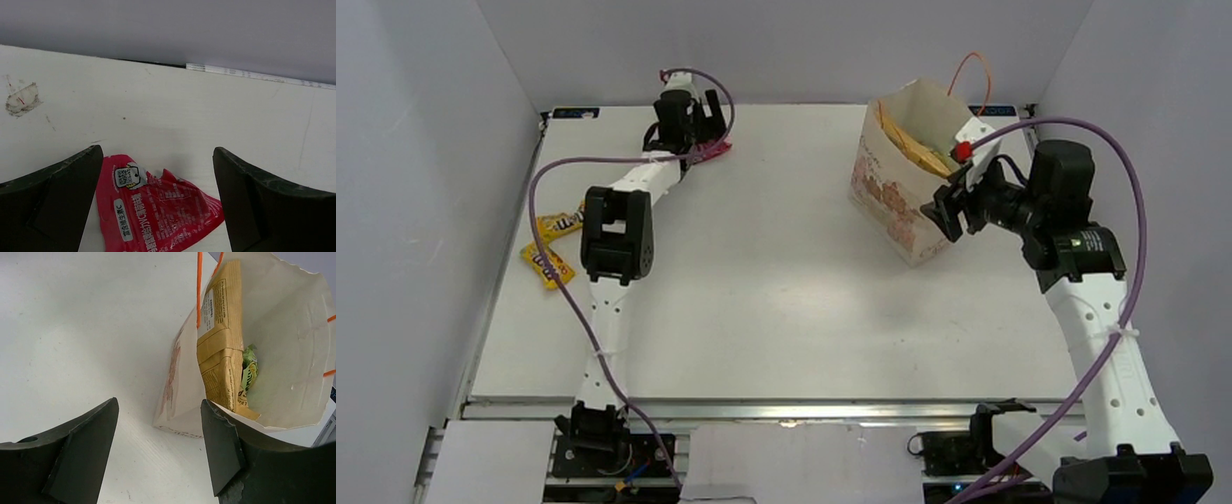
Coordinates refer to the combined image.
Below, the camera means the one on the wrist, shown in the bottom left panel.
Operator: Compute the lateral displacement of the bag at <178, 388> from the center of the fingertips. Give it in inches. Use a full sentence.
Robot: The left/right displacement of the bag at <178, 388> relative to the tool tip is 0.7 in to the right.
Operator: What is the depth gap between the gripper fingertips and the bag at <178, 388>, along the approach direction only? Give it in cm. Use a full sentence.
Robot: Projected onto the approach axis, the distance from the fingertips to the bag at <178, 388> comes to 6.2 cm.
